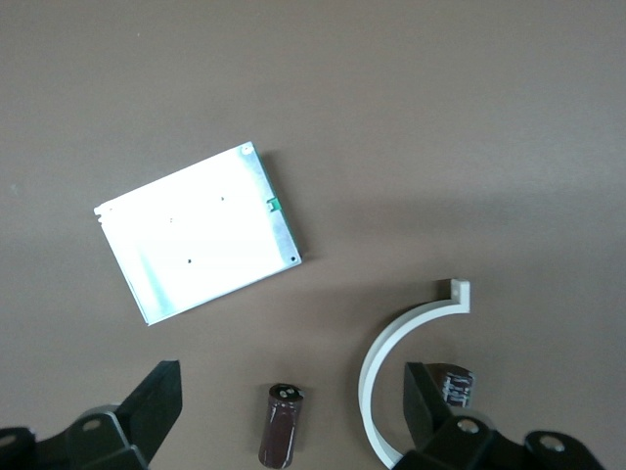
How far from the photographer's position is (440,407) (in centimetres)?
11.6

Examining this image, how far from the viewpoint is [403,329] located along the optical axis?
30.5 cm

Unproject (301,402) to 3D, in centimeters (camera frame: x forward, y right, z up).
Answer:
(31.5, -1.2, -13.6)

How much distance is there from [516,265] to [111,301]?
0.354m

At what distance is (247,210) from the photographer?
11.19 inches

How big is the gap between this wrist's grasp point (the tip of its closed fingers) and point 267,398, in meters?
0.193

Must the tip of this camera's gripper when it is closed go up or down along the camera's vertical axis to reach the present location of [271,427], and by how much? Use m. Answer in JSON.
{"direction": "down", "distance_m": 0.093}

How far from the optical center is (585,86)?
31.6 centimetres

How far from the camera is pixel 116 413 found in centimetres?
11.5

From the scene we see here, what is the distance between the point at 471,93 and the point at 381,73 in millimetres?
78

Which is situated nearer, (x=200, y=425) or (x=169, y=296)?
(x=169, y=296)

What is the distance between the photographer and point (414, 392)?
0.133 meters

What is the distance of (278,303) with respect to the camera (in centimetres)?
33.0

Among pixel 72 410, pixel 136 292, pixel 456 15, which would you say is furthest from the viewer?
pixel 72 410

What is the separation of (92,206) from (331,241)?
0.676 feet

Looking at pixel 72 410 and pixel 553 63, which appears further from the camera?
pixel 72 410

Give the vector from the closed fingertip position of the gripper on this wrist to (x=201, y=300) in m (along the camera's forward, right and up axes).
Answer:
(0.126, -0.077, 0.016)

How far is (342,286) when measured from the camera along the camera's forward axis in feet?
1.078

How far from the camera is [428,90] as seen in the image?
0.316 m

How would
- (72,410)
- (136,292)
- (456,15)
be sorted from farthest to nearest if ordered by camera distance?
1. (72,410)
2. (456,15)
3. (136,292)

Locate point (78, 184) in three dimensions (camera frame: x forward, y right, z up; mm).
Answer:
(320, -202, 46)

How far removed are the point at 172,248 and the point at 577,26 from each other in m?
0.375

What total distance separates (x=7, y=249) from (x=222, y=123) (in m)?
0.215

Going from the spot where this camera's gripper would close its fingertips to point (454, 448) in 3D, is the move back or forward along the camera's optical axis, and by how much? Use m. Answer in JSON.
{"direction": "back", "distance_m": 0.070}

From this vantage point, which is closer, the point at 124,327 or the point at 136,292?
the point at 136,292

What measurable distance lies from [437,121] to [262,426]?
1.007ft

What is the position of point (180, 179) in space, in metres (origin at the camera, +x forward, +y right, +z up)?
(0.282, -0.101, 0.044)
